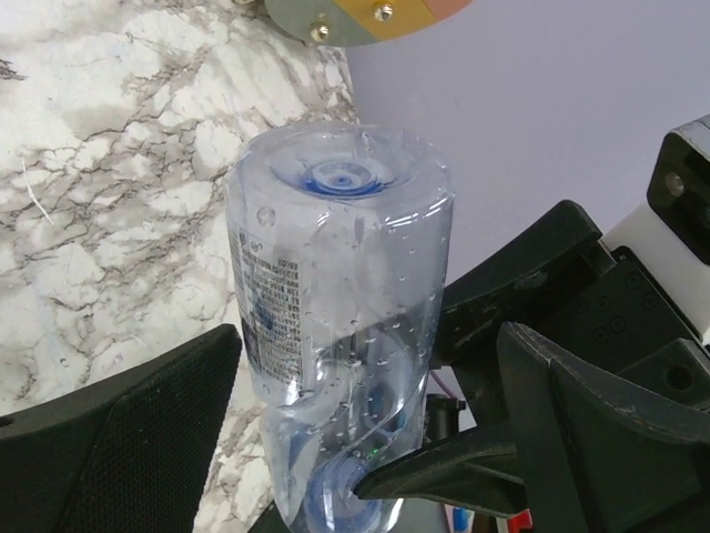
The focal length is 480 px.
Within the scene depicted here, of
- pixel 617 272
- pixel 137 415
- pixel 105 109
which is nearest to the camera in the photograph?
pixel 137 415

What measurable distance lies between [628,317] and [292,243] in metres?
0.139

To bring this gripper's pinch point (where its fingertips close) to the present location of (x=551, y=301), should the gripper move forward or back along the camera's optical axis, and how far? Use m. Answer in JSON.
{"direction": "forward", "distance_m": 0.054}

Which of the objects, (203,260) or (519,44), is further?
(519,44)

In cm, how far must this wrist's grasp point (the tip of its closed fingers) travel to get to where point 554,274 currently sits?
9.7

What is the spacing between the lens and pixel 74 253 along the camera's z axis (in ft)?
1.038

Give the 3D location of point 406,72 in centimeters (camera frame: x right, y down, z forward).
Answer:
(8.6, -32.0, 79.2)

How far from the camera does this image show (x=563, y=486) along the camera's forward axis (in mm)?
94

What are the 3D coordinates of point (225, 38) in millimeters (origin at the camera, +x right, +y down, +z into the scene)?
(-128, -228, 492)

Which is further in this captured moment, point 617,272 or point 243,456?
point 243,456

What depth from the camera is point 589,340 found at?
0.604 ft

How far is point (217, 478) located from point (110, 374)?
0.446ft

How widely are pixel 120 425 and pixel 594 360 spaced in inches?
6.48

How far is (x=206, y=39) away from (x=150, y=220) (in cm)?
20.1

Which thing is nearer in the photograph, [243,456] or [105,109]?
[105,109]

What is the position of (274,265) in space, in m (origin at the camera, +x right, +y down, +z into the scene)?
(-0.018, 0.000, 0.108)

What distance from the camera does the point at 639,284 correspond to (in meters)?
0.174

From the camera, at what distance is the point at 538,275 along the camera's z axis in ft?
0.636

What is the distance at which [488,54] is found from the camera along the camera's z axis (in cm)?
74.2

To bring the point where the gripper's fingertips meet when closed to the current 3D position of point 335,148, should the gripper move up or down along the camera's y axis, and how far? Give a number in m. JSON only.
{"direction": "up", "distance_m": 0.050}

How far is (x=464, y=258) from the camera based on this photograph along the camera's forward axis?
82.9cm

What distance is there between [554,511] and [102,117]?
1.203 ft

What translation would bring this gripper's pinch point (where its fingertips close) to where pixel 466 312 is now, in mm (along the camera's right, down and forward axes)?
(43, -1, 50)

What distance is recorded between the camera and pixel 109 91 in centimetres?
35.6

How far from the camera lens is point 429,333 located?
0.462ft

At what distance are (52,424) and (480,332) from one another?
17.3 cm

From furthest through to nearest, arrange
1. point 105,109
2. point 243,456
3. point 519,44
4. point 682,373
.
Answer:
point 519,44
point 243,456
point 105,109
point 682,373
